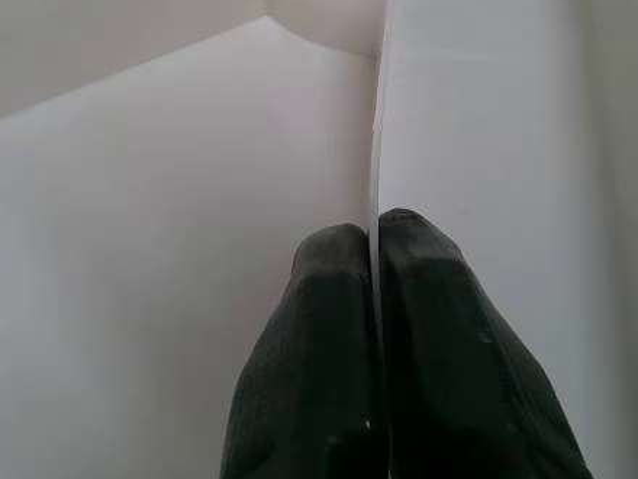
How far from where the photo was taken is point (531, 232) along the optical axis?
0.421 ft

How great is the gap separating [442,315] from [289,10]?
0.367ft

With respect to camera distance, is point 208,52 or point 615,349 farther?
point 208,52

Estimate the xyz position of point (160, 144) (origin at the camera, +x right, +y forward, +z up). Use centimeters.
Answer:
(-4.1, 14.9, 2.5)

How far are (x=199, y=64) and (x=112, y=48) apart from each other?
24mm

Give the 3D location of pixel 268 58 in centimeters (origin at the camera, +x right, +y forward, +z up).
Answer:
(-1.3, 15.5, 4.9)

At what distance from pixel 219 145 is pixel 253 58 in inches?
1.16

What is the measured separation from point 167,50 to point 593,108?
4.50 inches

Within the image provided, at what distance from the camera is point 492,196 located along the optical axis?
13.3 centimetres

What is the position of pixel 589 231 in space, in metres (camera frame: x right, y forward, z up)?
(0.058, 0.124, 0.002)

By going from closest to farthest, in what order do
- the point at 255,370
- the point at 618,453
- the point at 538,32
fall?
the point at 255,370, the point at 618,453, the point at 538,32

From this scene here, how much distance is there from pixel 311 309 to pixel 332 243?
20mm

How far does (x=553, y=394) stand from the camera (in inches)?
2.66

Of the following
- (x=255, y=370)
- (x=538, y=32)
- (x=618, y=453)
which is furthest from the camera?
(x=538, y=32)

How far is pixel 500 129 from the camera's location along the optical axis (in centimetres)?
13.9

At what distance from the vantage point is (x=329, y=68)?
0.487ft

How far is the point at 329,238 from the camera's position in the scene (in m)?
0.088

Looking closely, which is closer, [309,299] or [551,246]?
[309,299]

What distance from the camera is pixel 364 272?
0.077 meters

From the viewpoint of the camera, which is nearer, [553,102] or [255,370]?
[255,370]

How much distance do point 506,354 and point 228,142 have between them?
9.9cm

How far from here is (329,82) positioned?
147mm

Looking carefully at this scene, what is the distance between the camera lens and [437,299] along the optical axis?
6.6 centimetres
